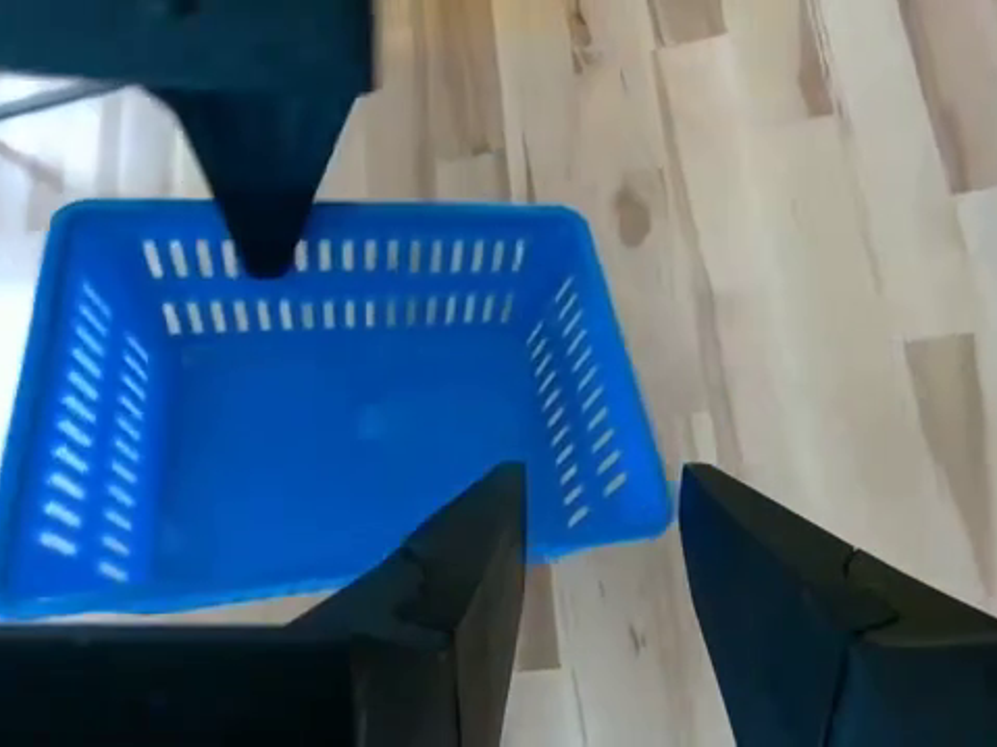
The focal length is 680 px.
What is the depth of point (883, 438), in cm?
31.5
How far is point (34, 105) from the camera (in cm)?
47.9
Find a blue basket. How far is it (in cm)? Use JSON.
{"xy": [261, 421], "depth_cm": 22.3}
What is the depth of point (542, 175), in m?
0.38
